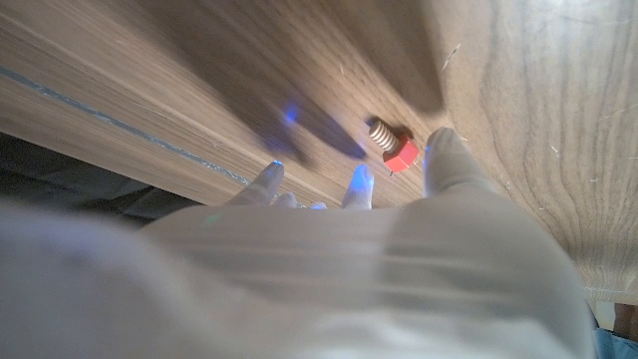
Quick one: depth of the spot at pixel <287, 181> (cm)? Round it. Somewhere near 29 centimetres.
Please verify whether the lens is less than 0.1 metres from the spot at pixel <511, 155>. no
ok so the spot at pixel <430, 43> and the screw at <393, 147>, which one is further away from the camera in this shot The screw at <393, 147> is further.
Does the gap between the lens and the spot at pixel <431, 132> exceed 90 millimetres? yes
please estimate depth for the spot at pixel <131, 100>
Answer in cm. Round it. 19 centimetres, roughly.
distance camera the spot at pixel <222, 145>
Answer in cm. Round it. The spot at pixel <222, 145> sits about 23 centimetres away.
